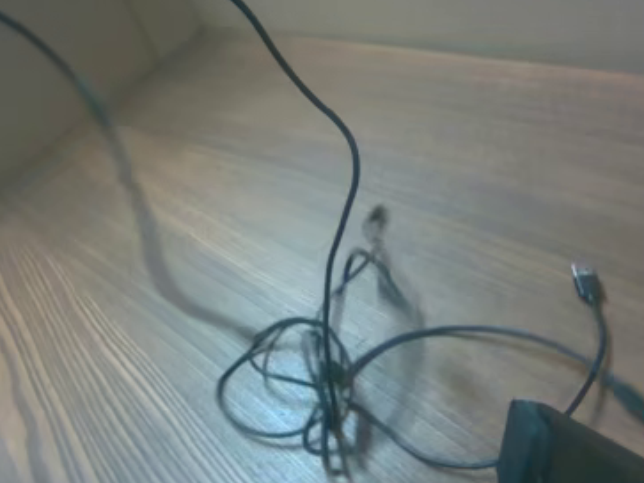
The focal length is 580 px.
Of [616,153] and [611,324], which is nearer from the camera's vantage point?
[611,324]

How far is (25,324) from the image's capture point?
2.041 ft

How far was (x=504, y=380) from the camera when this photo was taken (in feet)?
1.370

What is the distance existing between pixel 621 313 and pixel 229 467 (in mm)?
297

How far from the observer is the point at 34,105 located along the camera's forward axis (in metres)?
0.901

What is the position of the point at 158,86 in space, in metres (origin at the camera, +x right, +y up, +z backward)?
(-0.282, 0.267, -0.952)

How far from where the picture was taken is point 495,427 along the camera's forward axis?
1.302ft

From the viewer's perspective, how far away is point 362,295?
504 mm

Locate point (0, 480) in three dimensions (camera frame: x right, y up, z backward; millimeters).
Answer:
(-287, -214, -484)

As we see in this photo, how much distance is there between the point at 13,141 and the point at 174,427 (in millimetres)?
665

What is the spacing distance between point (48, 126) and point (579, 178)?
0.811 meters

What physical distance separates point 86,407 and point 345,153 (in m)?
0.375

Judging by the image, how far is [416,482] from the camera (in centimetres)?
38.7

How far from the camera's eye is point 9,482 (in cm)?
48.0

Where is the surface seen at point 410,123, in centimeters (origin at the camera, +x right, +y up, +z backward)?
(9.5, 13.1, -65.0)

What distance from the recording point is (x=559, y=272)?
1.518ft

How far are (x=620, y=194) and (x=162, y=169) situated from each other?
529mm

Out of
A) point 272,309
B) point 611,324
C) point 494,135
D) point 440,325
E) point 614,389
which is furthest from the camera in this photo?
point 494,135

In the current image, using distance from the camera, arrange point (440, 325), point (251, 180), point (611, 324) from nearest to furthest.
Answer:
point (611, 324) → point (440, 325) → point (251, 180)

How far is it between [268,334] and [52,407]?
8.84 inches

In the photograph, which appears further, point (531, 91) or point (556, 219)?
point (531, 91)

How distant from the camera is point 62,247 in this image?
2.324 ft

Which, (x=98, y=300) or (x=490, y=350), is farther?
(x=98, y=300)
